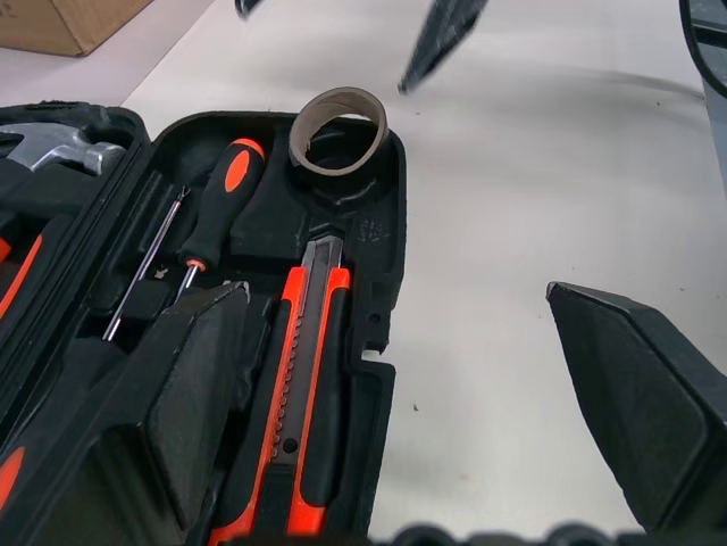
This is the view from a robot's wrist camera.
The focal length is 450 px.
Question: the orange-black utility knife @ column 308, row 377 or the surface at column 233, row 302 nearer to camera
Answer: the surface at column 233, row 302

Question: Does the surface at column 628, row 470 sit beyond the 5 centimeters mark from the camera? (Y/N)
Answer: Y

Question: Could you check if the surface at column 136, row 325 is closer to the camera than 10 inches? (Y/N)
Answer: Y

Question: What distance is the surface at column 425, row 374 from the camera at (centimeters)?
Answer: 18.7 centimeters

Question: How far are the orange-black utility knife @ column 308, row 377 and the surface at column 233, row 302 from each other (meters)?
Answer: 0.083 meters

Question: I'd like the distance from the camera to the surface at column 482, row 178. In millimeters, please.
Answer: 245 millimeters

